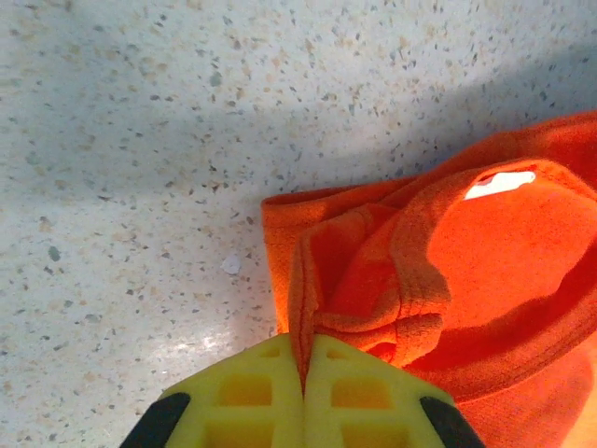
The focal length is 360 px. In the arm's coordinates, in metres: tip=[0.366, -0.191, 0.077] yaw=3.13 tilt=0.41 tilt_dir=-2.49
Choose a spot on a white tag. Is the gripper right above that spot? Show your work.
White tag: at (499, 184)
Spot straight below the gripper: (255, 273)
Gap right in the image ~ 0.092 m
Gap up in the image ~ 0.037 m
Image right, in the arm's axes = (cos(yaw), sin(yaw)) = (cos(3.13), sin(3.13)) = (-1.000, 0.012)
Image up, in the arm's axes = (-sin(yaw), cos(yaw)) = (-0.012, -1.000)
Move = gap right * image right + gap up * image up = 0.092 * (-1.000, 0.012) + 0.037 * (-0.012, -1.000) = (-0.092, -0.036) m
Goal = tip + move = (0.366, -0.191) + (-0.092, -0.036) = (0.274, -0.227) m
Length of the move = sqrt((-0.092)**2 + (-0.036)**2) = 0.099 m
Lined up (within 0.02 m)? 0.099 >= 0.02, so no
